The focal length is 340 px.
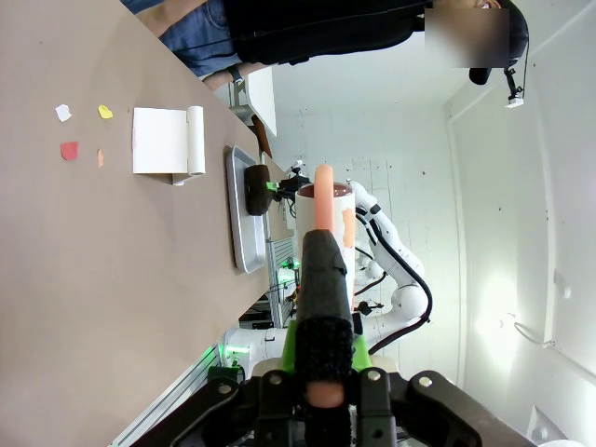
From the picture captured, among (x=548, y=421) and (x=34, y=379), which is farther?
(x=548, y=421)

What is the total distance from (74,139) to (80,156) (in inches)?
0.88

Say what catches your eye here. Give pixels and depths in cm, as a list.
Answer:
- table (94, 280): 34.7 cm
- scraps (70, 150): 31.3 cm
- rough black sleeve (323, 270): 12.5 cm

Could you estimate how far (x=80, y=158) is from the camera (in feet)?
1.090

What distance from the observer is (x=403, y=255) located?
1106mm

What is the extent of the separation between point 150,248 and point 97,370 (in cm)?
21.2

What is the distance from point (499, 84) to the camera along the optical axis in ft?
7.968

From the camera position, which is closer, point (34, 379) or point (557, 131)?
point (34, 379)

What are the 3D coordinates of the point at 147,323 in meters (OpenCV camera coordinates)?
(-0.221, 0.140, 0.450)

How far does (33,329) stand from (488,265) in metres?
3.643

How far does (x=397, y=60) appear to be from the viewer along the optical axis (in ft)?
9.785

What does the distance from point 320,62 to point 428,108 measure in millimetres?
1575

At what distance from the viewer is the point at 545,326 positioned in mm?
2051

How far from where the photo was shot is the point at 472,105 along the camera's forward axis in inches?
120.17

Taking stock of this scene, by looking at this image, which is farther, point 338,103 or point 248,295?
point 338,103

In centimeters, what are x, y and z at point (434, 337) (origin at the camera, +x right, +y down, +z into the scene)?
(168.5, 134.9, 381.2)

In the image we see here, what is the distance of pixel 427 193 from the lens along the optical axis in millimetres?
3828

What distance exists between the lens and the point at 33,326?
24.1cm
